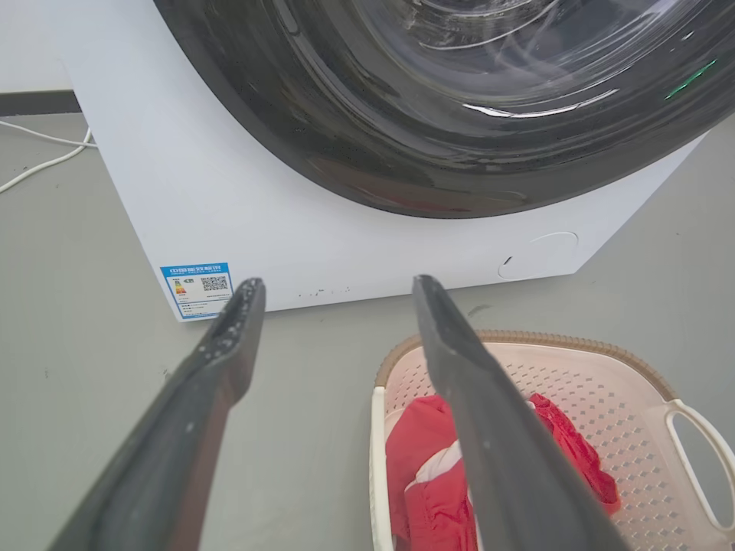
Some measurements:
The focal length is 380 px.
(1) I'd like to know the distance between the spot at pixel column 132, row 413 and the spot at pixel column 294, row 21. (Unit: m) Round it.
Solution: about 0.47 m
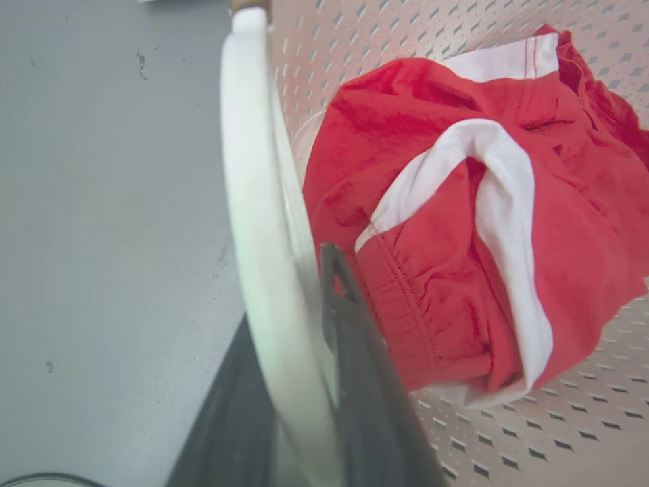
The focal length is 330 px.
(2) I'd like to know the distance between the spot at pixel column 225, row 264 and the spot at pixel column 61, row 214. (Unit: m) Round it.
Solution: about 0.24 m
